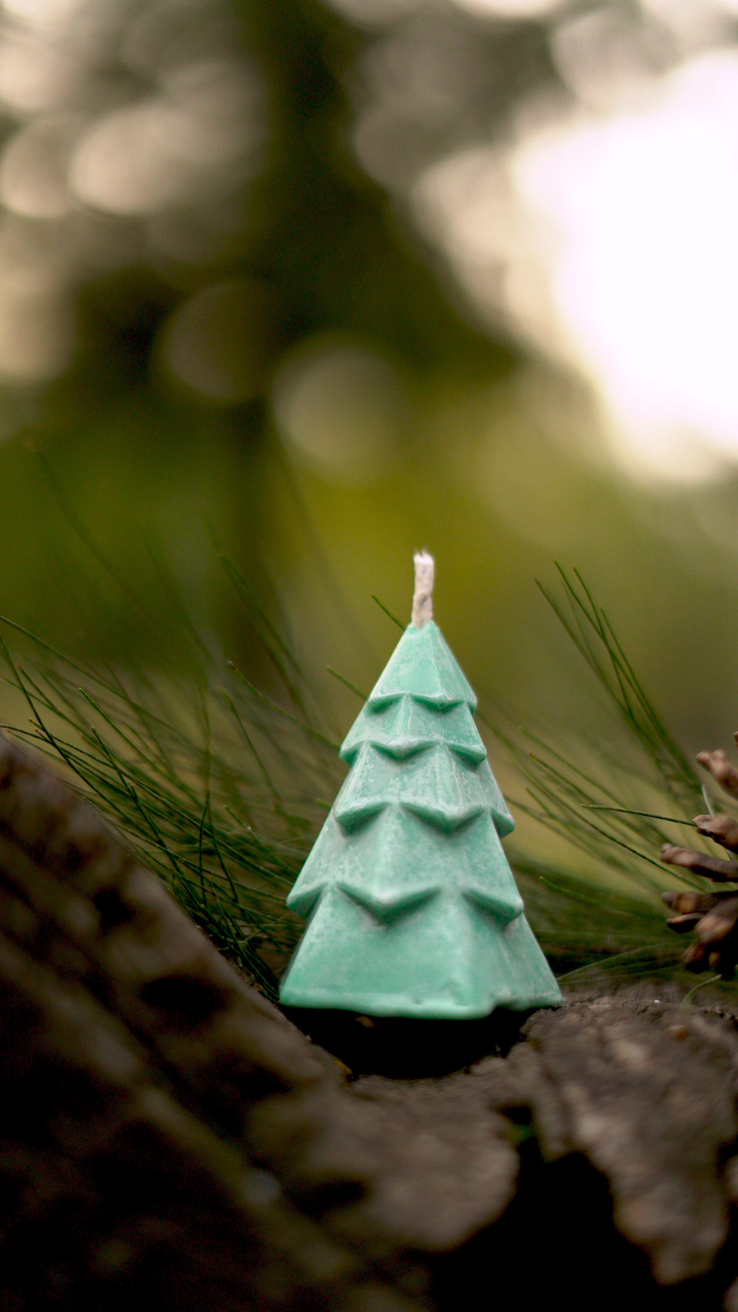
Question: What is the maximum extent of the green christmas tree candle seen at (415, 860)?
Answer: ~0.073 m

